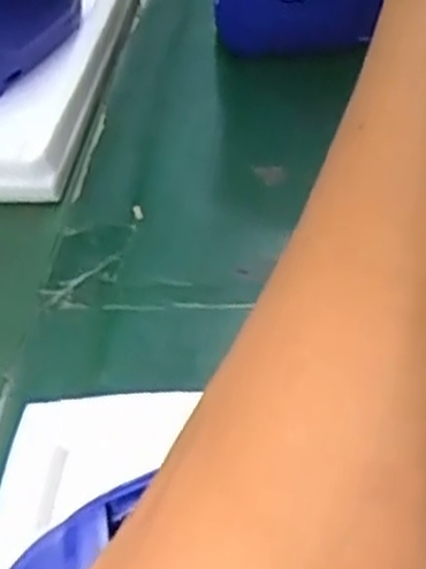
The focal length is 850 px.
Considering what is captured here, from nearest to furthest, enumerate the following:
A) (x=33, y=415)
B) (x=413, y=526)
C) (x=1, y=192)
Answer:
(x=413, y=526) < (x=33, y=415) < (x=1, y=192)

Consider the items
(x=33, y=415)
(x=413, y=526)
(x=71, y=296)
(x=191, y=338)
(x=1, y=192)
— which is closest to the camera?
(x=413, y=526)

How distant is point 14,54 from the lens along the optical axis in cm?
73.7

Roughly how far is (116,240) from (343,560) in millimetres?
499

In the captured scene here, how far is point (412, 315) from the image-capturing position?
0.157 meters

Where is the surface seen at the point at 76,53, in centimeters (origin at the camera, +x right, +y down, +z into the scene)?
(-12.9, -21.8, 79.6)

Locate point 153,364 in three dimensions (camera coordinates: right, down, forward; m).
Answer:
(-0.035, 0.047, 0.525)

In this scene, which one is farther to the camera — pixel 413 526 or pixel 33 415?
pixel 33 415

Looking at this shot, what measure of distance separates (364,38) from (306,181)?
0.174m

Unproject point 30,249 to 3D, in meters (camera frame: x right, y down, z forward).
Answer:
(-0.134, -0.027, 0.645)

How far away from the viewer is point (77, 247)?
25.14 inches

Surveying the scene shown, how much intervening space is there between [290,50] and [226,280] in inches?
9.96

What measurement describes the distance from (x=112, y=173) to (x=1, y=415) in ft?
0.733

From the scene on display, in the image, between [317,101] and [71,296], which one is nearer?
[71,296]

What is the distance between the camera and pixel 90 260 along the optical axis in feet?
2.060

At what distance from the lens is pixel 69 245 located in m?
0.641

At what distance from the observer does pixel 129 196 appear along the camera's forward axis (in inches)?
26.09

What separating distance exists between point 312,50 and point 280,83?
0.041m

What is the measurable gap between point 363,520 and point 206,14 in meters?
0.706

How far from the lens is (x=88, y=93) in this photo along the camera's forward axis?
786 millimetres

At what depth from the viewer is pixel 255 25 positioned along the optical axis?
71.9cm

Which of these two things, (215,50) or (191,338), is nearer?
(191,338)

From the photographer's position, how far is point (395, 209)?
164mm
